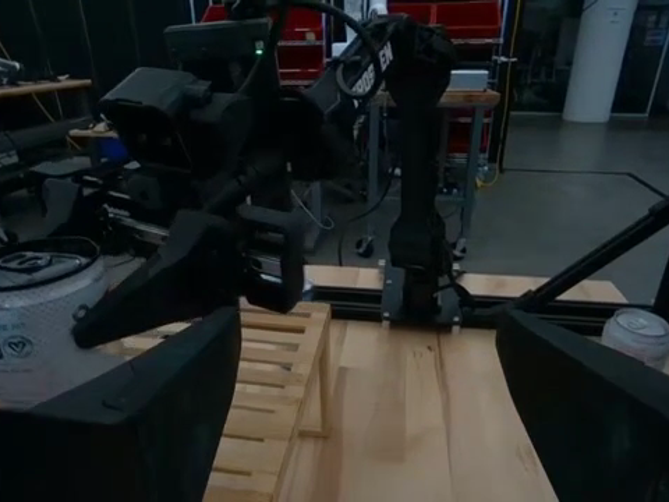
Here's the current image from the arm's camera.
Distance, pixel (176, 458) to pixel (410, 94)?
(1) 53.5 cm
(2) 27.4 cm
(1) 53.5 cm
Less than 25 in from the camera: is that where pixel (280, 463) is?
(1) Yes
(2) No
(1) Yes
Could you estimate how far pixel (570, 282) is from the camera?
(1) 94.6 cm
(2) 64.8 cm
(2) 64.8 cm
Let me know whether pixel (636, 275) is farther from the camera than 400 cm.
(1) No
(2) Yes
(1) No
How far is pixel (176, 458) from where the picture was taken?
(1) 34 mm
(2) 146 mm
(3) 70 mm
(3) 70 mm
